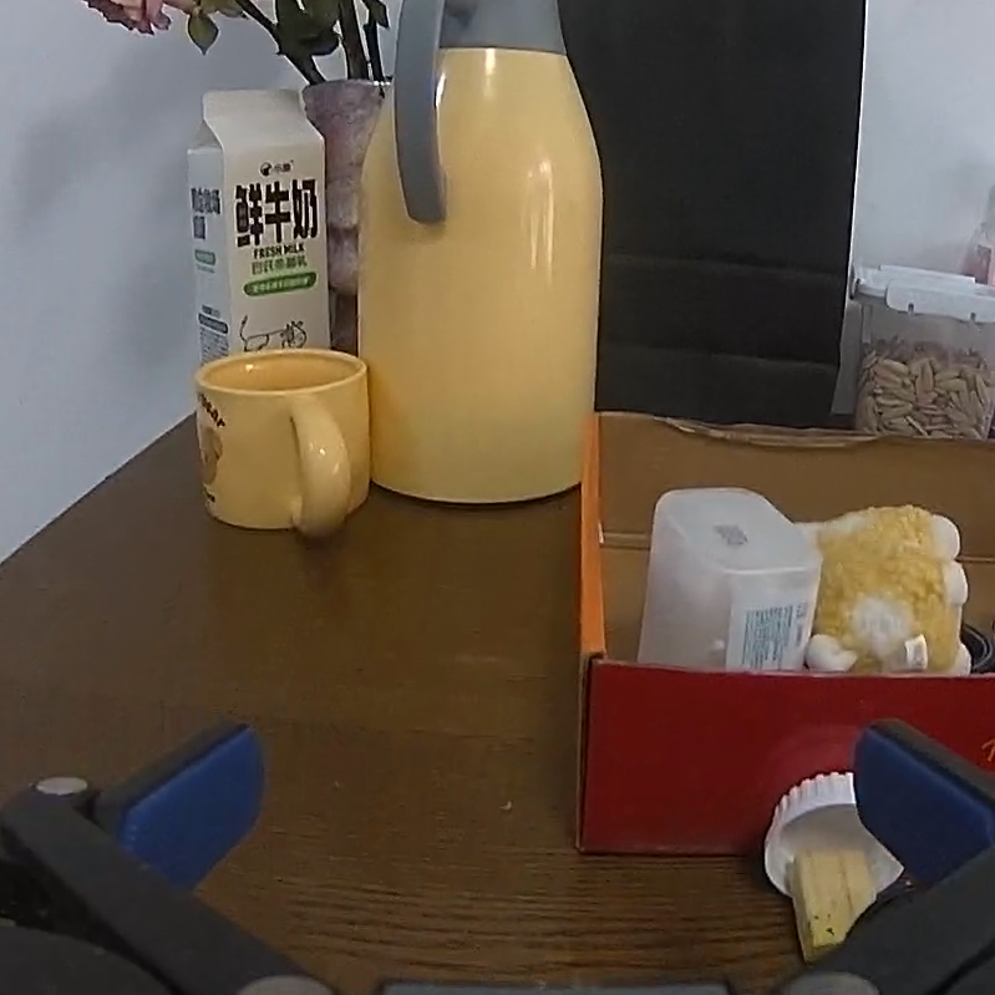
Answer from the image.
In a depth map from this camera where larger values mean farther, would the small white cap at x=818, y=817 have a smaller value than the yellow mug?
yes
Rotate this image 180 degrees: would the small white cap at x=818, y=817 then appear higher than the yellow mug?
yes
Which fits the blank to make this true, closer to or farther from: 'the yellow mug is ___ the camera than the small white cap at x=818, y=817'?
farther from
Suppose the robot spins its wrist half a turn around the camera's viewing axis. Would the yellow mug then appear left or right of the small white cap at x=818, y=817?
right
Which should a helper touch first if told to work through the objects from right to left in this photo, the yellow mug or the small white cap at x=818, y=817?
the small white cap
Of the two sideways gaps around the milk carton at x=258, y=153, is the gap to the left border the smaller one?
yes
